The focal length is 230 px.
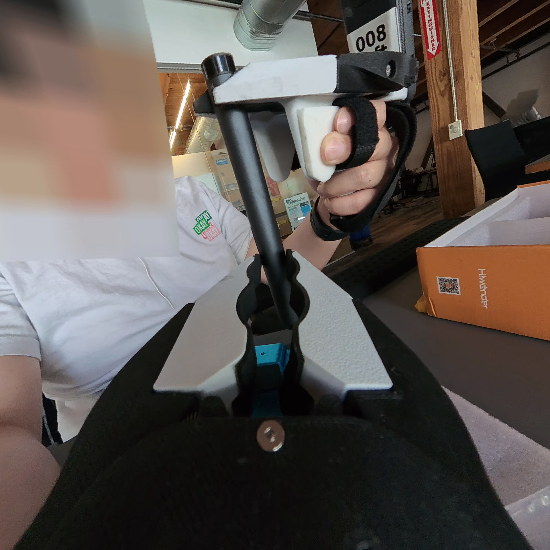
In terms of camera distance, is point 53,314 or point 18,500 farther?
point 53,314

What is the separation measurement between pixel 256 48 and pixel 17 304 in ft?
11.083

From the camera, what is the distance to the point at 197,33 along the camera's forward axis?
2.254m

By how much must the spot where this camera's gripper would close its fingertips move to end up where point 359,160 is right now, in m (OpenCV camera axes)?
(0.056, -0.060, -0.005)

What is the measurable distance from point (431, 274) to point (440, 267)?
0.044 ft

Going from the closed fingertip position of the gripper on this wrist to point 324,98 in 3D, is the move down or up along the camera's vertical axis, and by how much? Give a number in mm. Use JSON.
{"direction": "up", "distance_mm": 86}

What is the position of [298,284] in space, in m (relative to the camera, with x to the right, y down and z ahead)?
(0.011, 0.004, 0.104)

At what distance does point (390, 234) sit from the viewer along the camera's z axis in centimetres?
383.7

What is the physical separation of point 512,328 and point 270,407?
0.228 meters

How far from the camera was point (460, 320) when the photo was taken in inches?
9.63

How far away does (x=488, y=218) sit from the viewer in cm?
31.9

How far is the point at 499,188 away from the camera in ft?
4.395

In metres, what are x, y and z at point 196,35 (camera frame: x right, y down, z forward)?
(-0.765, -2.336, 2.252)

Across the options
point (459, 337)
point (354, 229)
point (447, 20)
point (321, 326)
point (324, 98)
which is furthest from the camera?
point (447, 20)

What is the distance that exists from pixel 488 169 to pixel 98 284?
74.85 inches

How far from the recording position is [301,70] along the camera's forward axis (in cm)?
11.1

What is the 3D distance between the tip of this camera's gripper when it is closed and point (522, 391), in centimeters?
19.8

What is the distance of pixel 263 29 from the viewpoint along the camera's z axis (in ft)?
7.434

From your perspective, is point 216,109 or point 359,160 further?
point 359,160

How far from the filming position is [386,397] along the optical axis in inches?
2.41

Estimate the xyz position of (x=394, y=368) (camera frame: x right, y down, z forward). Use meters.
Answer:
(0.035, 0.028, 0.068)

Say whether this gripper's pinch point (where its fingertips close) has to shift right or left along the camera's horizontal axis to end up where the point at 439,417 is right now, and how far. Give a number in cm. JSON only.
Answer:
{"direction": "right", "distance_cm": 4.2}

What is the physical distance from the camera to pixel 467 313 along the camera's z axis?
235mm

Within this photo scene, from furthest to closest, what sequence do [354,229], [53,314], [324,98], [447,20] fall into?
[447,20] > [53,314] > [354,229] > [324,98]

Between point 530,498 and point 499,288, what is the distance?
15.6 cm

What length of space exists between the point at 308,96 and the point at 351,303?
0.109m
